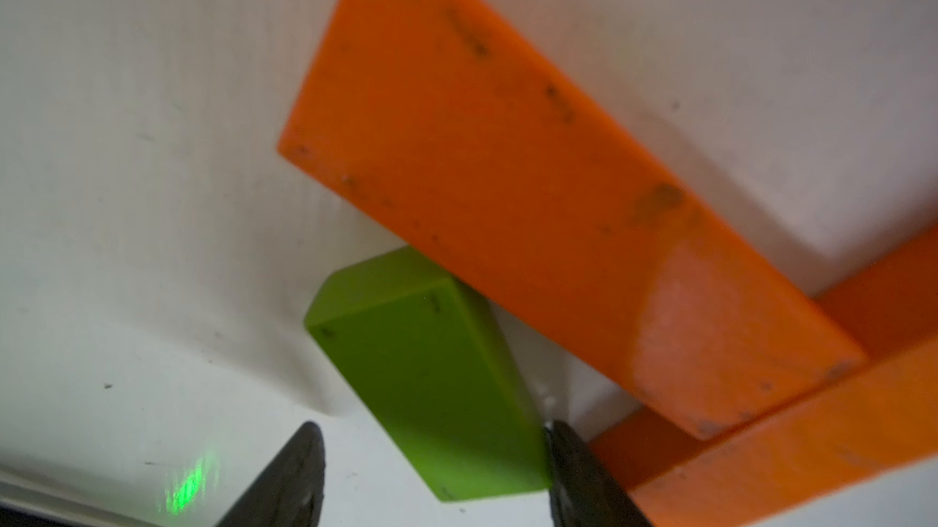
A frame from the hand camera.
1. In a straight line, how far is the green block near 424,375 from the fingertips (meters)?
0.039 meters.
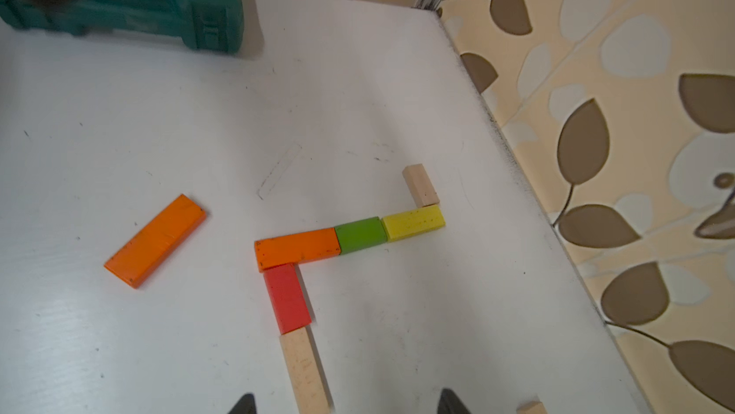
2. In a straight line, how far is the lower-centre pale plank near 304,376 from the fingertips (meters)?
0.193 meters.
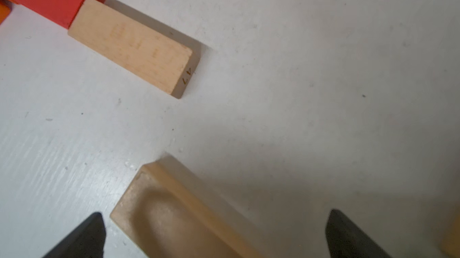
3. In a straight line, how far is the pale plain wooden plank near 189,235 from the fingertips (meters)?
0.016 meters.
